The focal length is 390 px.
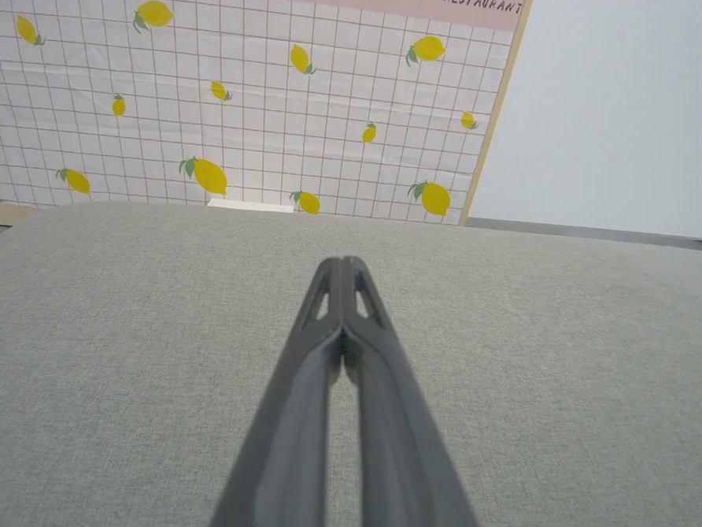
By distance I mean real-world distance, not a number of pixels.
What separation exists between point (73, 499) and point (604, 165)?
4.489 ft

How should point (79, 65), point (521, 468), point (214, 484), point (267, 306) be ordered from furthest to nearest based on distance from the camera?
point (79, 65)
point (267, 306)
point (521, 468)
point (214, 484)

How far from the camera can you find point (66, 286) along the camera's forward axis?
31.0 centimetres

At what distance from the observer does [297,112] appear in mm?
863

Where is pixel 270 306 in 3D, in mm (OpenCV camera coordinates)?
(-67, 35, 316)

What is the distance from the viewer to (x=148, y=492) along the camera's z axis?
19.5cm

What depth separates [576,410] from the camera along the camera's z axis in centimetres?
27.7

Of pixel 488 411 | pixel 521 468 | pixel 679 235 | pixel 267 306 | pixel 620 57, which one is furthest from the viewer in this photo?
pixel 679 235

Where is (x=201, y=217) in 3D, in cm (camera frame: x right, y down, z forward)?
(-17.7, -5.5, 43.7)

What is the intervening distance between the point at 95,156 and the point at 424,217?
2.778ft

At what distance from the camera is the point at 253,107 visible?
848 mm

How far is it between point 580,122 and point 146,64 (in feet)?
3.663

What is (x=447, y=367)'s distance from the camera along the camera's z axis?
0.951 ft

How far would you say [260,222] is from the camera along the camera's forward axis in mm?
444

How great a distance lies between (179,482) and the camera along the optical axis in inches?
7.91

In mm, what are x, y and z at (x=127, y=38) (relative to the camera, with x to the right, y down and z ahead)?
(-474, -478, 744)

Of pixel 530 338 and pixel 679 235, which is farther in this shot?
pixel 679 235

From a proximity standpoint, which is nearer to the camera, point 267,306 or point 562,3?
point 267,306

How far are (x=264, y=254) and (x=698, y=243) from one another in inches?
63.10

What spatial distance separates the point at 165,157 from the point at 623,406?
37.79 inches

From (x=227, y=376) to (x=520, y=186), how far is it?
1117 millimetres

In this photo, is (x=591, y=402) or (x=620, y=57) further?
(x=620, y=57)

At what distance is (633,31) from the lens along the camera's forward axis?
0.945 meters
